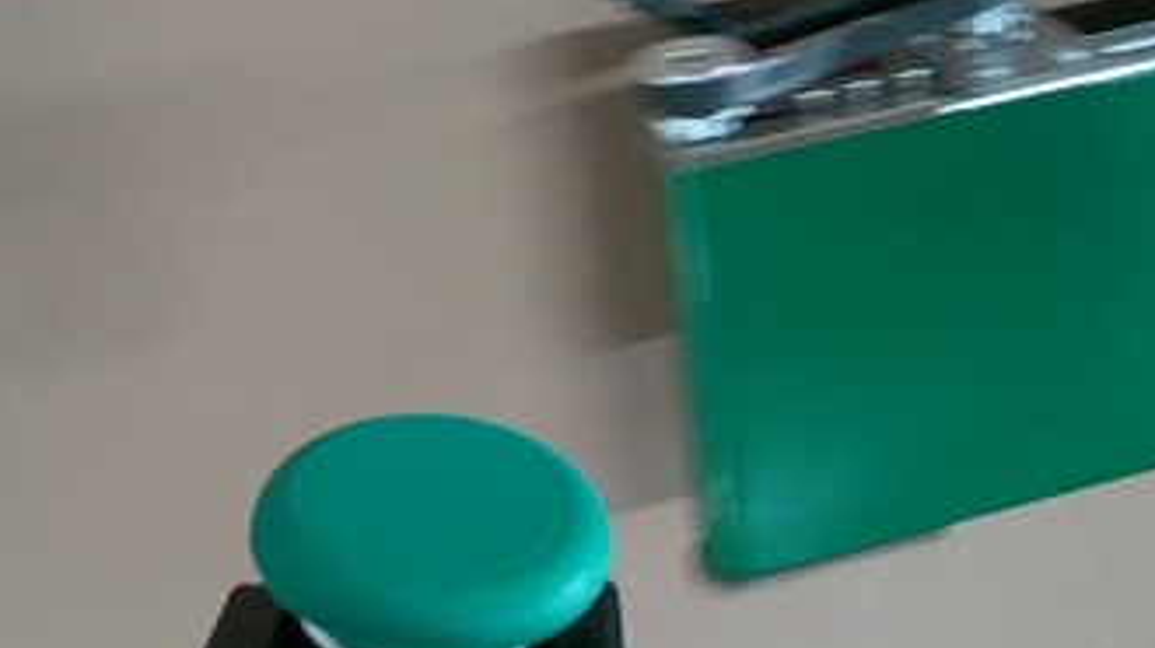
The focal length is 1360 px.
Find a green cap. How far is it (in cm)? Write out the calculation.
Position in the image: (439, 537)
Opposite edges: (253, 542), (610, 542)
Span in the image = 610 − 253 = 357 px
Actual span ≈ 3.8 cm
Depth = focal length × actual span / span in the image = 1360 × 3.8 / 357 = 14.5 cm
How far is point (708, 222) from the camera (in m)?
0.38
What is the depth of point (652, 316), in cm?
46.6
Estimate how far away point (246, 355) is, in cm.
43.8
